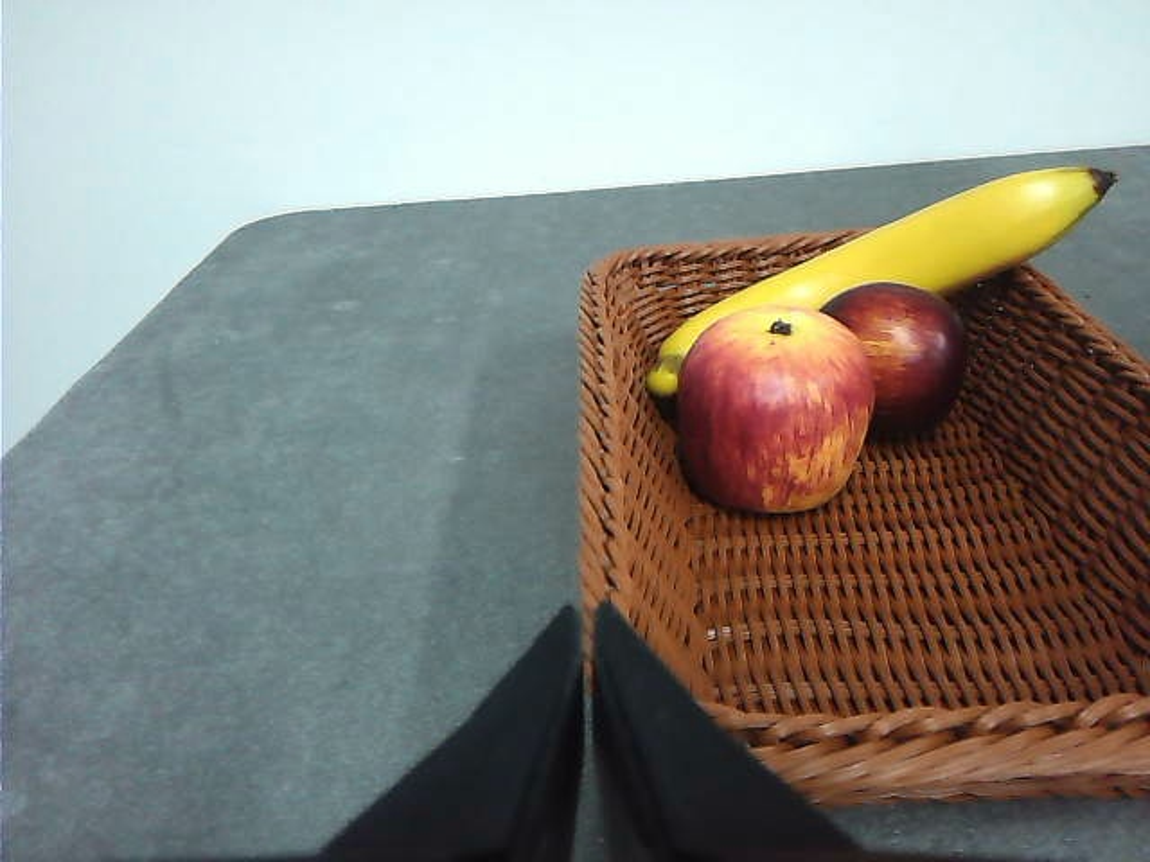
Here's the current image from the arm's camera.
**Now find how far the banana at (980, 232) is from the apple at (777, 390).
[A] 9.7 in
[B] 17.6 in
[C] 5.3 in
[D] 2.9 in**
[C]

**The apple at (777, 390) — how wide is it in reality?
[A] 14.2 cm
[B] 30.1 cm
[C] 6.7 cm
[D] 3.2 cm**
[C]

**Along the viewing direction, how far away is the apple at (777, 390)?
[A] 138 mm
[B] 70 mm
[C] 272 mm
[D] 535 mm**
[C]

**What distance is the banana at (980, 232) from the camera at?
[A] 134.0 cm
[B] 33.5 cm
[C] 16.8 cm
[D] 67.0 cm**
[B]

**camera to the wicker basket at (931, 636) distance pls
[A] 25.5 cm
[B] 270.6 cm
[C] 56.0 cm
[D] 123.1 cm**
[A]

